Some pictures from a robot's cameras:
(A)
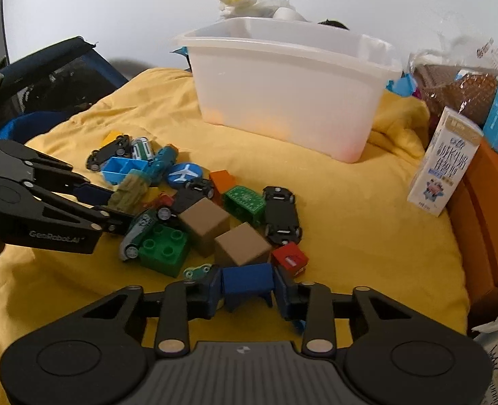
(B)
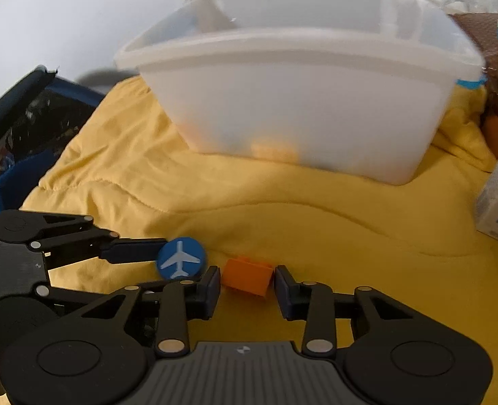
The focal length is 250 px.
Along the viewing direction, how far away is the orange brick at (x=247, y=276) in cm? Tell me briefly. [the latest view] Approximately 15.7 cm.
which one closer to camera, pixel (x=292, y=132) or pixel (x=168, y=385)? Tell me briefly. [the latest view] Pixel (x=168, y=385), it seems.
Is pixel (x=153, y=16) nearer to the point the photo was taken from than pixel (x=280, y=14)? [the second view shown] no
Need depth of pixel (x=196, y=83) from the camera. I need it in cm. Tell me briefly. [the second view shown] Its depth is about 17.5 cm.
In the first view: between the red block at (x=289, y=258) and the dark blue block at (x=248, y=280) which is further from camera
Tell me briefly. The more distant is the red block.
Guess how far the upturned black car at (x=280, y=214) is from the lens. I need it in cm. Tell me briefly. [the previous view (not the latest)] 20.6 cm or so.
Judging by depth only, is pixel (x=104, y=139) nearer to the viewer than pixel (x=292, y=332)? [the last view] no
